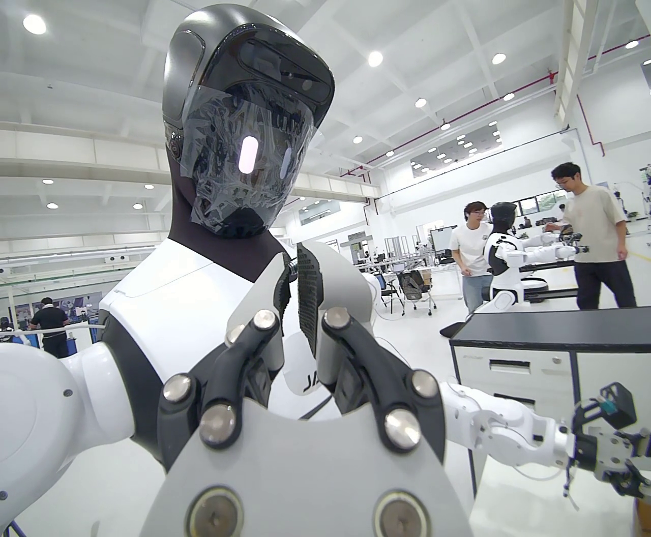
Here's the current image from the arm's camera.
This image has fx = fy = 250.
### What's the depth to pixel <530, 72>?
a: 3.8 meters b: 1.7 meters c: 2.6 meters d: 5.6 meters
a

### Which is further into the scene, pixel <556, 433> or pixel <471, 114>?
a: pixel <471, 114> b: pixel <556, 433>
a

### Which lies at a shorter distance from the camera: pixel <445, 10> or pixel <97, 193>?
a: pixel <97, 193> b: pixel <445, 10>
b

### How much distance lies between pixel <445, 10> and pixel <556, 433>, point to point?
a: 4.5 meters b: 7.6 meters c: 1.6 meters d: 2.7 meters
a

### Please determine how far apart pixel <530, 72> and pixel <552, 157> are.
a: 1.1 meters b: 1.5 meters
b

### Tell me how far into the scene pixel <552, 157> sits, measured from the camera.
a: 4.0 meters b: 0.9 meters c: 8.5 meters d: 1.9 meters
a

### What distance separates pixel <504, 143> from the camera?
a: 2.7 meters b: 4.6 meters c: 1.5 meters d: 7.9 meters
b

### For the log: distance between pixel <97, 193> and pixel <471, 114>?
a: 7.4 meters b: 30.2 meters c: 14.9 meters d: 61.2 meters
a

